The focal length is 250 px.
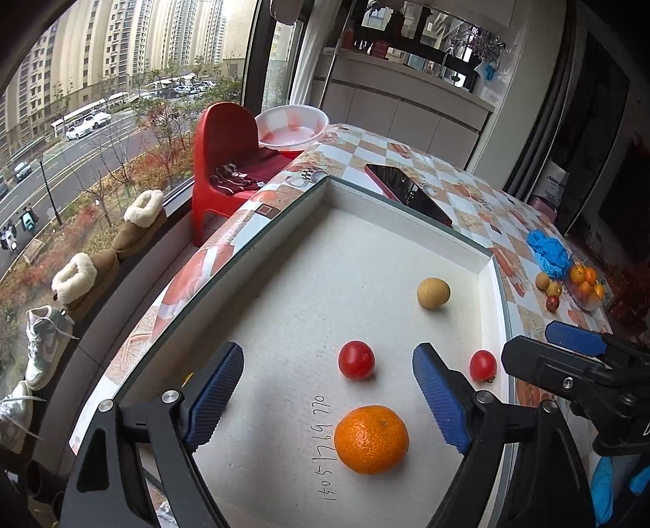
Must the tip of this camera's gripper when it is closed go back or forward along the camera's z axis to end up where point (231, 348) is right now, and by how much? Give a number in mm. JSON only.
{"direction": "back", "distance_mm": 27}

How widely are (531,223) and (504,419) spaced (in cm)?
68.4

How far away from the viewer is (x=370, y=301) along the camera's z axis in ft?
0.639

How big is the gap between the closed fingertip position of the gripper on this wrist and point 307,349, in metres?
0.029

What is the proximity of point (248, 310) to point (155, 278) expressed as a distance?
2.720 feet

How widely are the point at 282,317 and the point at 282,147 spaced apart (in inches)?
40.73

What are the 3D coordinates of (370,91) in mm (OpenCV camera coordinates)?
(268, -1163, 1239)

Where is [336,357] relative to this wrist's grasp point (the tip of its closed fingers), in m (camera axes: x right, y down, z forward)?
(0.006, 0.016, 0.025)

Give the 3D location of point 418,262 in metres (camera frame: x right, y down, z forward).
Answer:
(0.092, -0.016, 0.244)

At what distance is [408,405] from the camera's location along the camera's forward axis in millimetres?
141

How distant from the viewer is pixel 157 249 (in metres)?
0.728

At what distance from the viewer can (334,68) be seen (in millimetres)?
1153

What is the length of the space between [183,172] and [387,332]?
123.7 centimetres

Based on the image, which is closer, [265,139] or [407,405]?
[407,405]

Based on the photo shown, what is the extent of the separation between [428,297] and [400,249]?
0.249 ft

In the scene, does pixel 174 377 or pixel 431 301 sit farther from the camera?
pixel 431 301

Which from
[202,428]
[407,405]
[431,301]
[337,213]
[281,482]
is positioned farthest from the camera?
[337,213]

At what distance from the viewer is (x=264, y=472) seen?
0.320 feet

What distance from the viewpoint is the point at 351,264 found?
219 millimetres

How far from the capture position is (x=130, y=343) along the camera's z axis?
126 mm

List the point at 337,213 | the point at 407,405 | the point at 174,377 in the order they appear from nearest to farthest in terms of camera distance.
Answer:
the point at 174,377
the point at 407,405
the point at 337,213

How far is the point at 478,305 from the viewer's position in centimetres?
22.3

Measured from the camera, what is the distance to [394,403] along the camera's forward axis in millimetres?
141

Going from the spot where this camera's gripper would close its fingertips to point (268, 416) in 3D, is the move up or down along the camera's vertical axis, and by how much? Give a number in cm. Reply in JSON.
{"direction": "down", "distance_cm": 4.1}

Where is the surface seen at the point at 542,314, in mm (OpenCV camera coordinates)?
(292, 50, 246)

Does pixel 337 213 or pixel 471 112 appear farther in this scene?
pixel 471 112

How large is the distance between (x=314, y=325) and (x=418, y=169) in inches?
17.45
